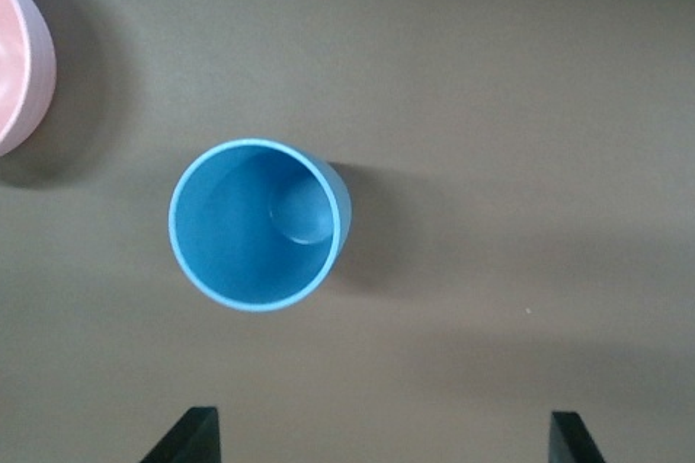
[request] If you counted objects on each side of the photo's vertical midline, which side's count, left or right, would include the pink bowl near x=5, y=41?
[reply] Left.
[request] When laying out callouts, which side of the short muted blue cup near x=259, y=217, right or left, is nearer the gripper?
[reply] Right.
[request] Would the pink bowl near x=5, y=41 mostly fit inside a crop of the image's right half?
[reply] No.
